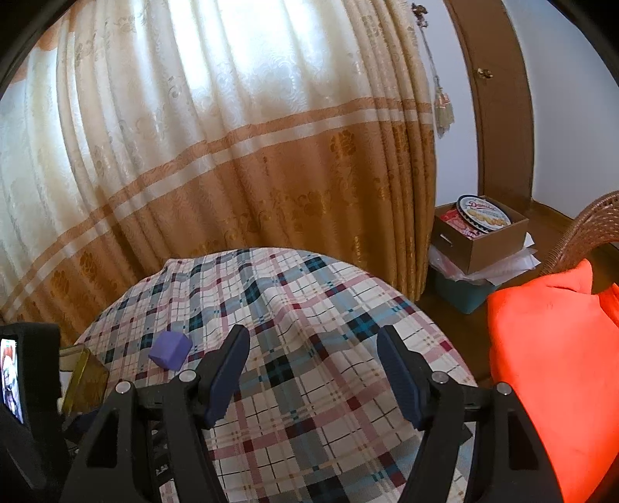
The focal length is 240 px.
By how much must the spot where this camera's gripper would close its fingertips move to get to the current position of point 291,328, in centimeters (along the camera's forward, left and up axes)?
(7.7, 1.9, -1.8)

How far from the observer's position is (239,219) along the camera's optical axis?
51.8 cm

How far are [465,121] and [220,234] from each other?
1066mm

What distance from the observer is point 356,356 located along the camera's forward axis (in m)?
0.165

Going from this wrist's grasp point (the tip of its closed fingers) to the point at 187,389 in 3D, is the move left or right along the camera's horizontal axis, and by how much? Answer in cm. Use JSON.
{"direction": "left", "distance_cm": 4.2}

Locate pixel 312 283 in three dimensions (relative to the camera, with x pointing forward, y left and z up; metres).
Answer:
(0.248, -0.001, -0.017)

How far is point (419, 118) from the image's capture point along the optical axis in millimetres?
517

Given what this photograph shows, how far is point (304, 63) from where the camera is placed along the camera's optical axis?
0.432 m

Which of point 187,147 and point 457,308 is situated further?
point 457,308

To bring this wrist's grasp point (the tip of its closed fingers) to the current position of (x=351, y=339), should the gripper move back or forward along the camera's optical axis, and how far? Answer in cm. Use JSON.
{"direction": "forward", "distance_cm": 5.0}

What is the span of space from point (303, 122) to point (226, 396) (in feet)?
1.922

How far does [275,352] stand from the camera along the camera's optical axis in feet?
0.632

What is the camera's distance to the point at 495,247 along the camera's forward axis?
64.1 cm

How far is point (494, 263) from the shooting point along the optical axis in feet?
2.217

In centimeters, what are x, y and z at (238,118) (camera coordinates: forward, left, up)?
(41.6, 15.6, 31.5)

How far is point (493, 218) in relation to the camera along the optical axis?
703 mm

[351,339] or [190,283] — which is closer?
[351,339]

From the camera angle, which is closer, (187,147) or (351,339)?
(351,339)

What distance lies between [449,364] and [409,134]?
624 mm

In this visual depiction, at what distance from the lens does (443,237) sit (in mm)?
763

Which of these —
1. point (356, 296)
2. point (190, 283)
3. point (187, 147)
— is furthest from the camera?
point (187, 147)

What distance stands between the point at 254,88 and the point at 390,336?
0.596 meters

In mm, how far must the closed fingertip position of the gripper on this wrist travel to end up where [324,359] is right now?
53

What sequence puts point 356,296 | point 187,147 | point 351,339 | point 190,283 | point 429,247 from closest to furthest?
point 351,339, point 356,296, point 190,283, point 187,147, point 429,247

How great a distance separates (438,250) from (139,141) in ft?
3.227

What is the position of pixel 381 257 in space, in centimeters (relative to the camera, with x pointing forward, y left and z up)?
(72.9, -21.9, 2.9)

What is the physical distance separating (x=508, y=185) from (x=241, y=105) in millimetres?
1178
